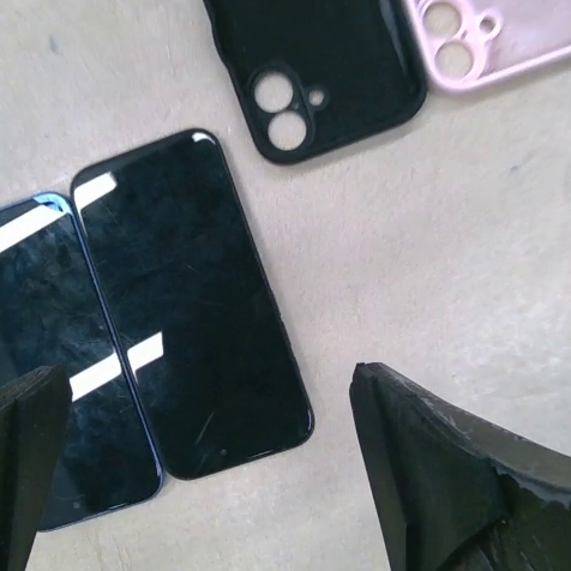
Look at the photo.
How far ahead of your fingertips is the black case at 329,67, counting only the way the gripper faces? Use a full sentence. Looking down the gripper's axis, the fingertips are behind the black case at 329,67 by 13.7 centimeters.
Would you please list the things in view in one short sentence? Two dark phones, a black phone case, a pink phone case and two black gripper fingers are in view over a pale surface.
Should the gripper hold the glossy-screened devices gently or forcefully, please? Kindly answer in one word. Gently
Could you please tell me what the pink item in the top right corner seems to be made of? It seems to be made of plastic or a similar flexible material.
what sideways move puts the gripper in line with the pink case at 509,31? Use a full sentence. The lateral move that lines the hand up with the pink case at 509,31 is 12.3 centimeters to the right.
